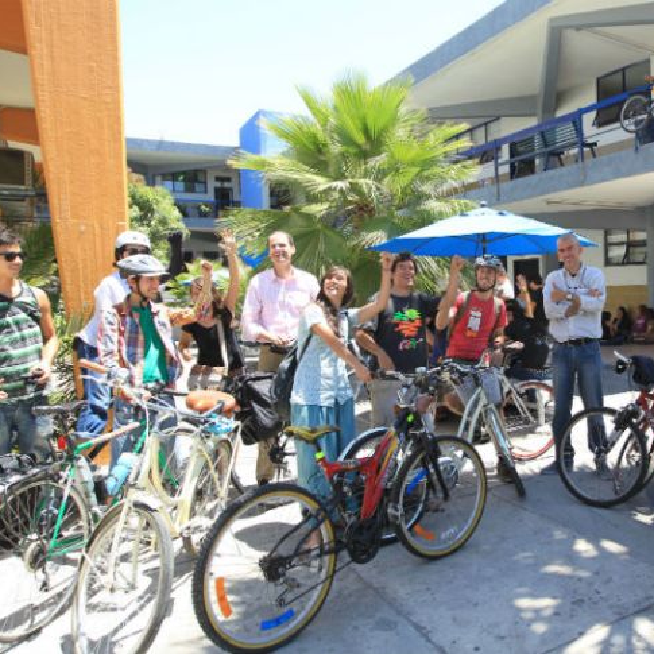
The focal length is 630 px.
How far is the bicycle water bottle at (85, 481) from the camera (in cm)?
305.1
